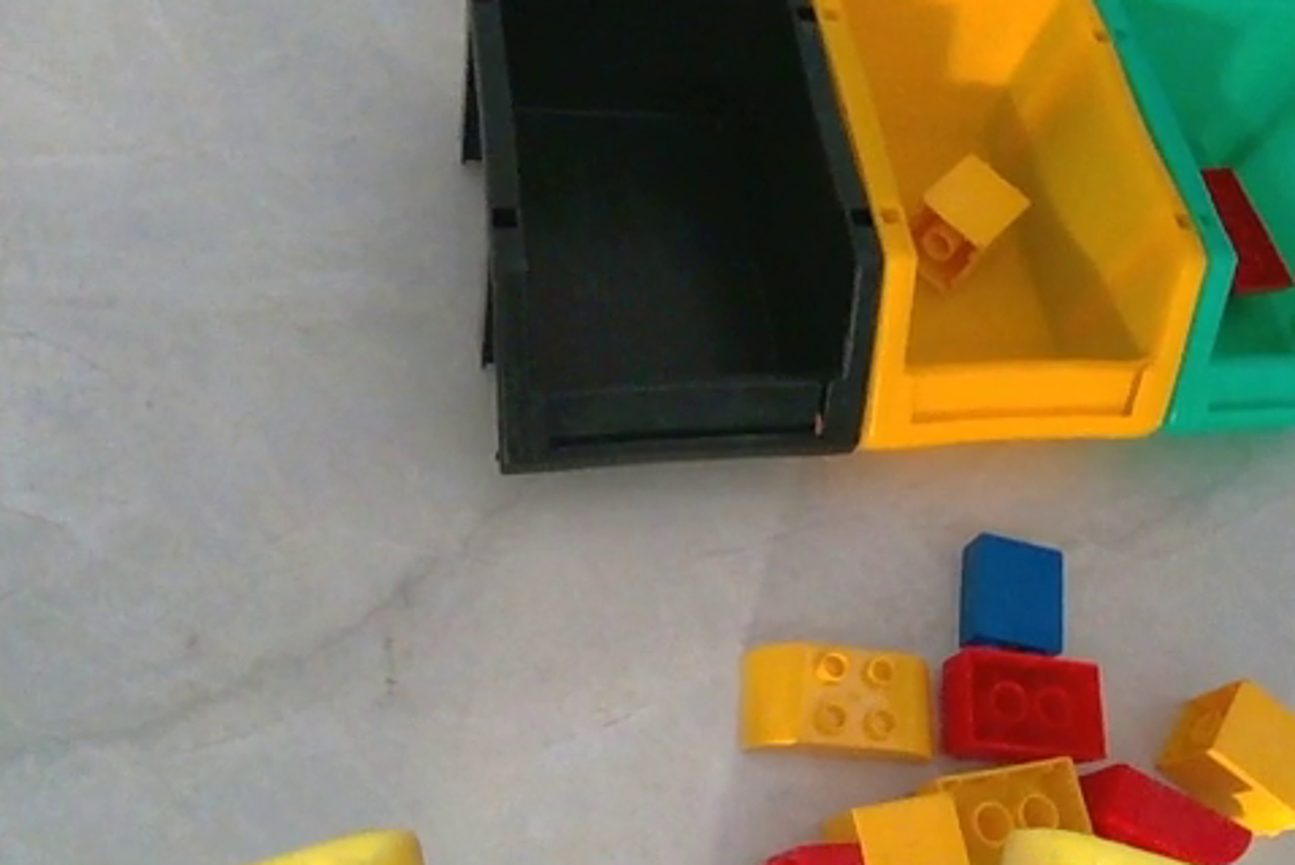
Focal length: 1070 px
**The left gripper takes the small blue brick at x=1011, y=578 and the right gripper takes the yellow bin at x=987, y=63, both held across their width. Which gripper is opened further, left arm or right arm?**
right arm

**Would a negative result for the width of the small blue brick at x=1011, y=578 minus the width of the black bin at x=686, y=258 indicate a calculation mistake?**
no

